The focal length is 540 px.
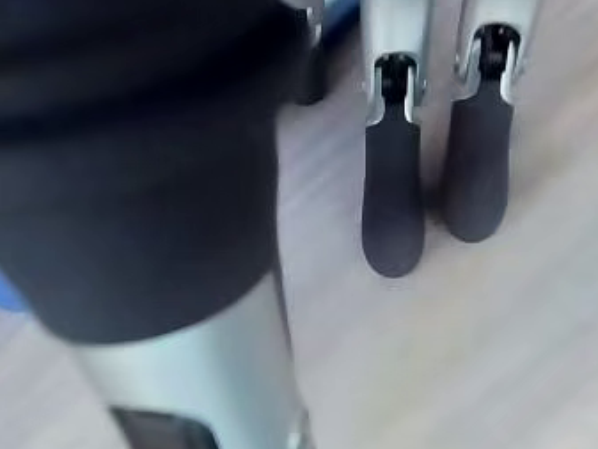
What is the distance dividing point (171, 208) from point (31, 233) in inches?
0.50

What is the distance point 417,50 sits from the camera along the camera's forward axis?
0.403ft

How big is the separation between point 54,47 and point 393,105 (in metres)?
0.096

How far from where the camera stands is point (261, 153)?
2.38 inches

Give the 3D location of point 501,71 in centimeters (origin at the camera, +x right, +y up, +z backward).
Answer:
(5.0, 3.8, -13.1)

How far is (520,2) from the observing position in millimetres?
124

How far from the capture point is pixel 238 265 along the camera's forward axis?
6.8 centimetres

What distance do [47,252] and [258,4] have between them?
0.101 feet

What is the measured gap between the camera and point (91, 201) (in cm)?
5.1

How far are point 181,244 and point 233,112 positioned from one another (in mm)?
17

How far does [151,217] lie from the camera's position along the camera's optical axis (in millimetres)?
56

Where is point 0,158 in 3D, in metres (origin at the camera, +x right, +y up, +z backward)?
(-0.024, 0.005, -0.046)

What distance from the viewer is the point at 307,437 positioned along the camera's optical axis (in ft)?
0.296

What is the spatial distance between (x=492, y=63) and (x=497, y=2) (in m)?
0.014

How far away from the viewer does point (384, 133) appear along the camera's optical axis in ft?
0.447

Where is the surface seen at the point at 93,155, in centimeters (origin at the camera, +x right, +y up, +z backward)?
(-1.7, 0.6, -4.7)

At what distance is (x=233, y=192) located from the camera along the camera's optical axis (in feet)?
0.198
